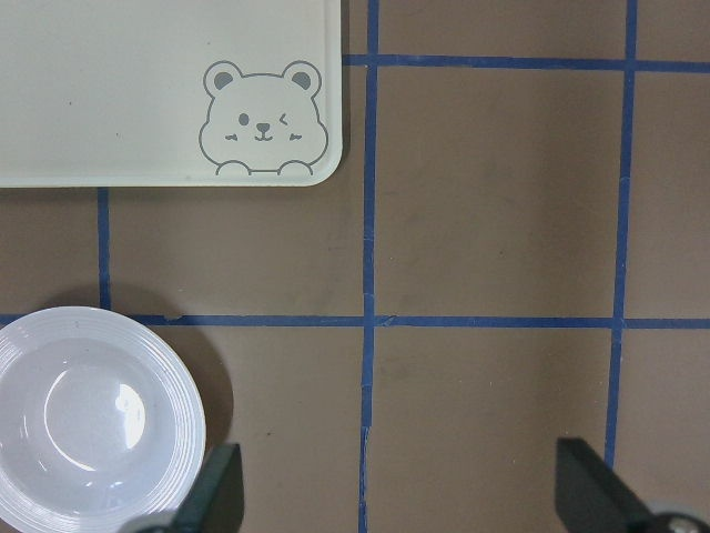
How far off is the tray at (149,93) from the hand's fingertips in centimetres? A rough figure will do. Format: JSON
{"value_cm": 42}

How far off is the plate at (102,416) from the hand's fingertips in centimetres? A rough figure will do. Format: JSON
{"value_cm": 42}

